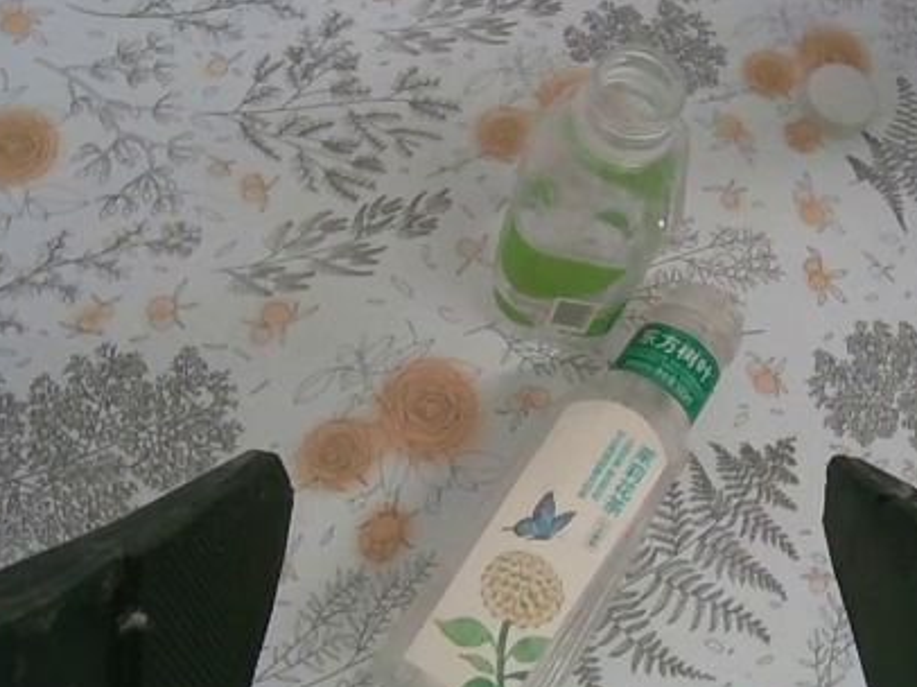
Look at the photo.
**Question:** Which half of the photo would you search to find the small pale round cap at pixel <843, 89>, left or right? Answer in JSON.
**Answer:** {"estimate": "right"}

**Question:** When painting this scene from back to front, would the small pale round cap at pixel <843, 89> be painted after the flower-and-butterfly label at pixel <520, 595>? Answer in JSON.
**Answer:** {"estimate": "no"}

